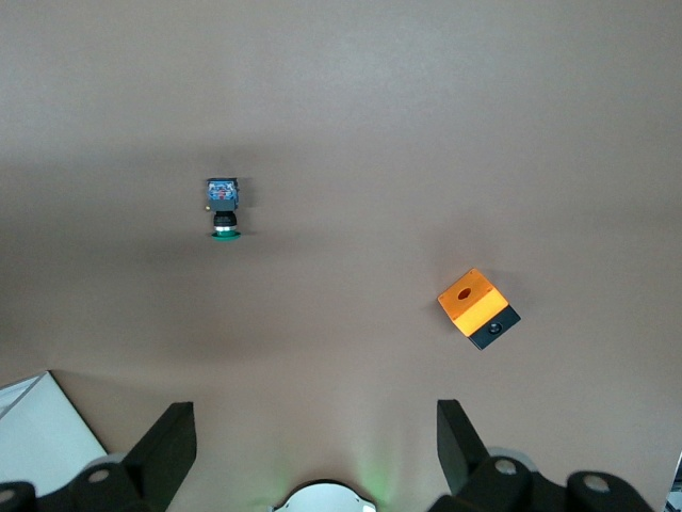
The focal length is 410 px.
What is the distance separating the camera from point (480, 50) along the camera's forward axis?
1.645 ft

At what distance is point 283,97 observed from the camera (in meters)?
0.51

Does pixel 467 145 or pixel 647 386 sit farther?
pixel 647 386

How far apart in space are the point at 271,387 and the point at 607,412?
1.931 feet

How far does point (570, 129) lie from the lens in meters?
0.54

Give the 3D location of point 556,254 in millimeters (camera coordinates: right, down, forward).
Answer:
(315, -5, 605)

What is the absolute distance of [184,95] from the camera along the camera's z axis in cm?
49.7

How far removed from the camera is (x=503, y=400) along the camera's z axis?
0.69 metres

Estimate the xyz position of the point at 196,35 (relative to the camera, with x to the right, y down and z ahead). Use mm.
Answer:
(-171, -258, 475)

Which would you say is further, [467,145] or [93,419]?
[93,419]

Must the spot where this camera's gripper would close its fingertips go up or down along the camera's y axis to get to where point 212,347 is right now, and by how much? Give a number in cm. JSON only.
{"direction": "down", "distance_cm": 7.5}

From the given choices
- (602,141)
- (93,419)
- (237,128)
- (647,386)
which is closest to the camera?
(237,128)

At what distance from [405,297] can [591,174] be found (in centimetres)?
31.0

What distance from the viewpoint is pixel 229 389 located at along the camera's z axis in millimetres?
648

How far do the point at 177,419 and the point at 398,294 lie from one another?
19.42 inches

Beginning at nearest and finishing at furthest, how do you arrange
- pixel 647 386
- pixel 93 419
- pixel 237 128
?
pixel 237 128 < pixel 93 419 < pixel 647 386

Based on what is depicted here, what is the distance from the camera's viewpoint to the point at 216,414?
26.11 inches

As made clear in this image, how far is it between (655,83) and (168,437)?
671mm

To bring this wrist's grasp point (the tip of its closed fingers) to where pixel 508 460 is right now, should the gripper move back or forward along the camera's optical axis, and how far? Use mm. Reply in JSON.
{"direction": "back", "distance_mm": 59}

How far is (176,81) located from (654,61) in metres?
0.60

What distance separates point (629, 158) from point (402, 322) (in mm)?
389

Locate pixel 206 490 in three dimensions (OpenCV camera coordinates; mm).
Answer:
(-241, 408, 718)

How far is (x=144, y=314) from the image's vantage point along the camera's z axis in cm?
59.3

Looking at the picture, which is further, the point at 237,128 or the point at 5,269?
the point at 5,269

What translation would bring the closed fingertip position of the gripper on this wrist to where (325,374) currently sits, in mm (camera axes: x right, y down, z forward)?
(-18, 125, 487)

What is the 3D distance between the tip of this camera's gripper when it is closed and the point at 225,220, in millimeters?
406

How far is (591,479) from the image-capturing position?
9.7 centimetres
